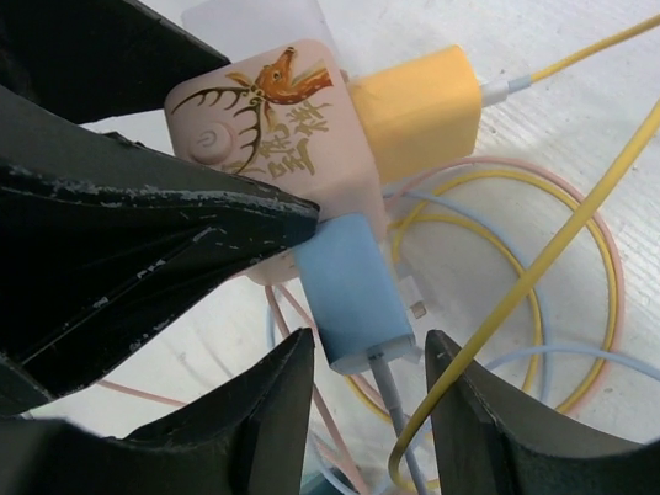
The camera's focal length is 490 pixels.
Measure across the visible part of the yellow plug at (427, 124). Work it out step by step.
Actual size ≈ 3.9 cm
Opposite edges: (405, 62), (440, 162)
Size in the image = √((440 − 405)² + (162 − 62)²) = 106 px
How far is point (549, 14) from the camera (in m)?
0.220
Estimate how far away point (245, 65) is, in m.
0.147
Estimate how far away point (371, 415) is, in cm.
26.0
